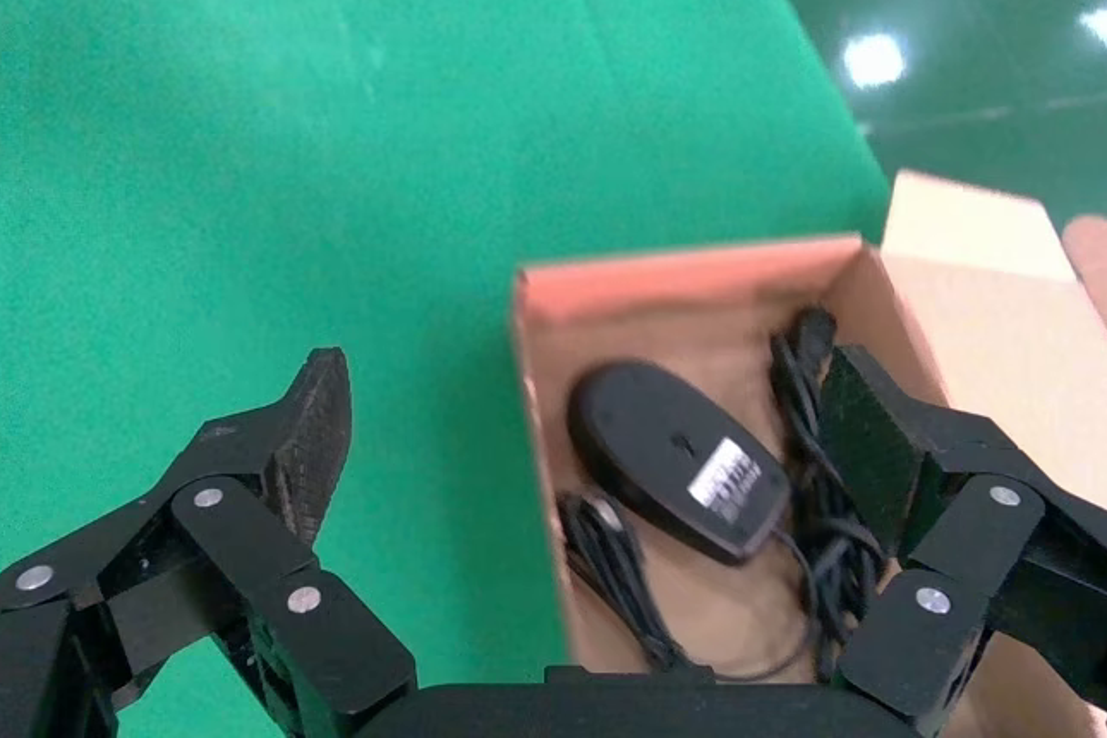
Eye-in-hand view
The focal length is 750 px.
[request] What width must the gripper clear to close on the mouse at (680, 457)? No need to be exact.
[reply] Around 63 millimetres
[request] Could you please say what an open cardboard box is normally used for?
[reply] Storing or shipping items
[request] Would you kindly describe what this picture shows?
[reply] A black two-fingered gripper is held over a green surface and an open cardboard box containing a computer mouse and bundled black cables.
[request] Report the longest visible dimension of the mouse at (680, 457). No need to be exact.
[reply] Around 109 millimetres
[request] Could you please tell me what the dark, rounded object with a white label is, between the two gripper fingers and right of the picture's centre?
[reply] It is a computer mouse lying upside down.
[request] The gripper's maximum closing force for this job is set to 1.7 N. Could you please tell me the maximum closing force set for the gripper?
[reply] 1.7 N
